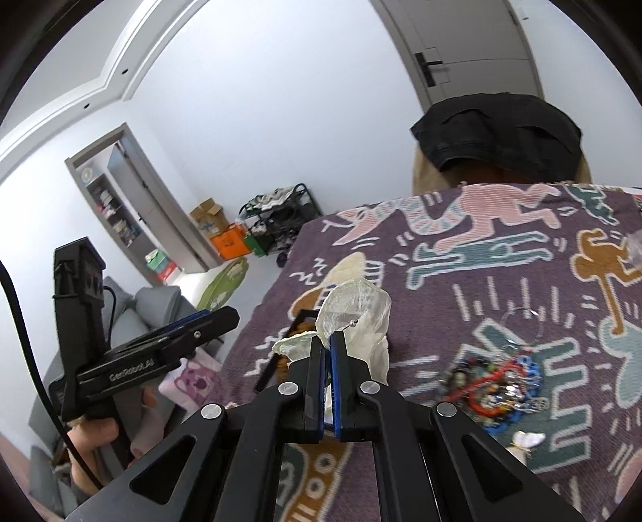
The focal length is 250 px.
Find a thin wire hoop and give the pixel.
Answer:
(521,325)

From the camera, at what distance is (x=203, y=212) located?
2257 mm

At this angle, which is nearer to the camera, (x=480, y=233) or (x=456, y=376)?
(x=456, y=376)

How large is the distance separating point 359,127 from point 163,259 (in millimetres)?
3145

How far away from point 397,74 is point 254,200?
1439 millimetres

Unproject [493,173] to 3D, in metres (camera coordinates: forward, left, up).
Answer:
(0.468, -0.415, 0.253)

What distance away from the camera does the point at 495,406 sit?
5.92 inches

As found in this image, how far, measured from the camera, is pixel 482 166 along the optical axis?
1.529 ft

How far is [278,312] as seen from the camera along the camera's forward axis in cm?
39.0

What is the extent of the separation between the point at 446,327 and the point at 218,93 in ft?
6.96

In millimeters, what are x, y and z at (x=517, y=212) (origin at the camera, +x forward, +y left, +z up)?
(313, -324, 107)

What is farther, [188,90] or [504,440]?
[188,90]

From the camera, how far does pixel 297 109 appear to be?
4.638 feet

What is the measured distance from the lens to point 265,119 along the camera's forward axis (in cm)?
152.7

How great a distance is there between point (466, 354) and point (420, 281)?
0.13 meters

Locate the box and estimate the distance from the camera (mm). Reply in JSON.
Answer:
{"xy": [295, 321], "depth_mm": 282}

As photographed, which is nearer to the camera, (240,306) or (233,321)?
(233,321)

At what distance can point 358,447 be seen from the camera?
19.6 centimetres

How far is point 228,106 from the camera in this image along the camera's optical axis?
1487 millimetres
